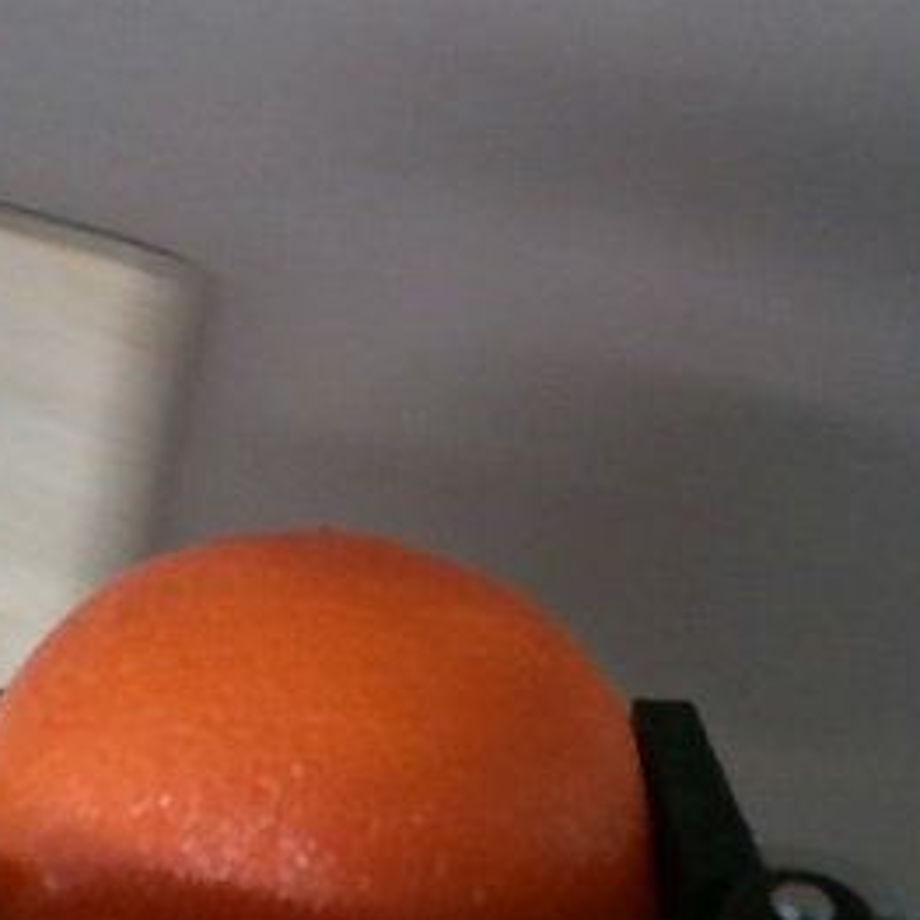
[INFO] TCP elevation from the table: 0.134 m
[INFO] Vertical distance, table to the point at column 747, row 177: 0.000 m
